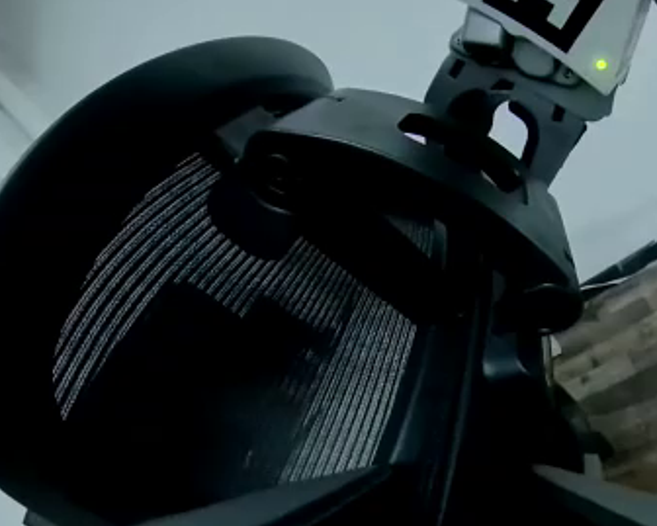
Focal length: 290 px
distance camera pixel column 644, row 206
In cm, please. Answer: About 69.2 cm
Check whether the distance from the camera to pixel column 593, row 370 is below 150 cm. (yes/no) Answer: Yes
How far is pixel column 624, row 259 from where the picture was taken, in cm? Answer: About 79.8 cm
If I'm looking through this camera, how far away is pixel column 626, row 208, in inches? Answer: About 28.7 in
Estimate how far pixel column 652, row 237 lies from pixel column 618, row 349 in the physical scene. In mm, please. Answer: About 500 mm
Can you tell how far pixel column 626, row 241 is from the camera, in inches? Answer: About 30.4 in
